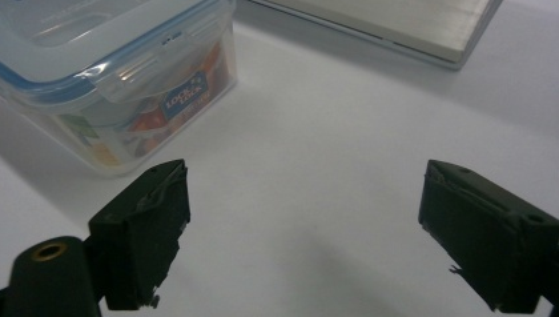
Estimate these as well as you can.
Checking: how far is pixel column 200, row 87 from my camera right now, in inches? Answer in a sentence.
Measured from the camera, pixel column 200, row 87 is 7.4 inches away.

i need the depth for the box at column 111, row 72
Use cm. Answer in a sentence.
The camera is separated from the box at column 111, row 72 by 12.7 centimetres.

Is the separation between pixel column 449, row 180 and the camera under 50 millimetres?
No.

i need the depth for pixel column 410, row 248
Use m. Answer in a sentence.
In this image, the depth of pixel column 410, row 248 is roughly 0.149 metres.

